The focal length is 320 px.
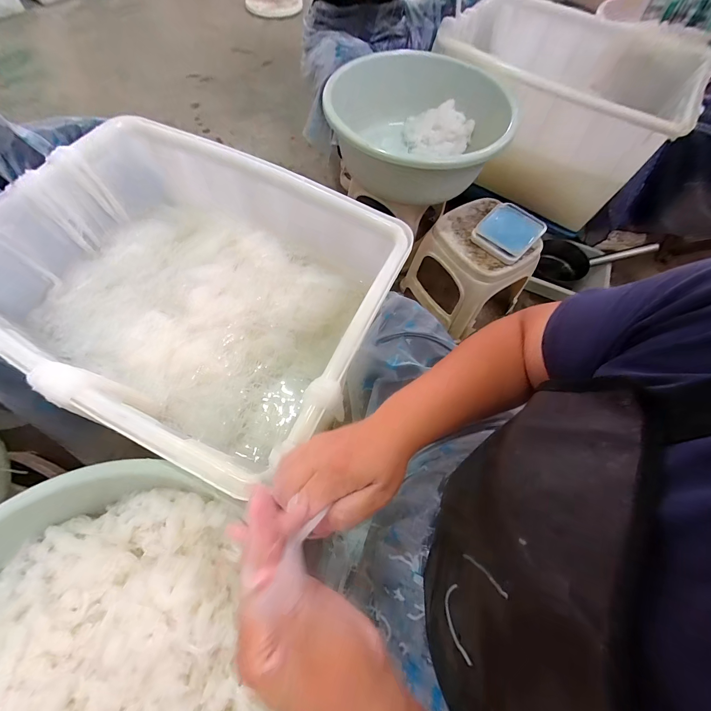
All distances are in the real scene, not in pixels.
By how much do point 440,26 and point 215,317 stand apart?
41.52 inches

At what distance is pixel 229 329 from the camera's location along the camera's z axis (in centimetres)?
63.2

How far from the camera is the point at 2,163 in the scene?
0.629 metres

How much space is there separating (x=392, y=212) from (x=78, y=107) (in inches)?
59.46

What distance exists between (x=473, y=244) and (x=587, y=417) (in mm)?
712

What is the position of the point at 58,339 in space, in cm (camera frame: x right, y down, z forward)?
(-55.7, -3.0, 60.7)

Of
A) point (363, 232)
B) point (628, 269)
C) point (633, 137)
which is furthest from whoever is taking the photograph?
point (628, 269)

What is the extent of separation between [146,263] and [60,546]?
52.5 cm

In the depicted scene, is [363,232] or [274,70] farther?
[274,70]

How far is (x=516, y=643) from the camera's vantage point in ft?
0.587

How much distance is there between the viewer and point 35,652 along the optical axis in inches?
13.68

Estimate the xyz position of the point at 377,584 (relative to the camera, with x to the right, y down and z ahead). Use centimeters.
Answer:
(3.0, 32.1, 45.4)

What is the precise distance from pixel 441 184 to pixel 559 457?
768 mm

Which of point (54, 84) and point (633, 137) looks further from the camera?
point (54, 84)

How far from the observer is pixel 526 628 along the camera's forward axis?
17.7 cm

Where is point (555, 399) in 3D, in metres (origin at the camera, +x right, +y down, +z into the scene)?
(0.142, 0.031, 0.231)

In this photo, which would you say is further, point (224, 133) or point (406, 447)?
point (224, 133)

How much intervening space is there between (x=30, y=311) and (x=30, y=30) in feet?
5.885

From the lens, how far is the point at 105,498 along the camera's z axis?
1.482ft

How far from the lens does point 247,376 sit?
1.972 feet

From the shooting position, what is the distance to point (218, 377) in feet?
1.956

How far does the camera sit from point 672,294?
0.683 feet

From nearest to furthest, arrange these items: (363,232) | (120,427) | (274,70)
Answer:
1. (120,427)
2. (363,232)
3. (274,70)
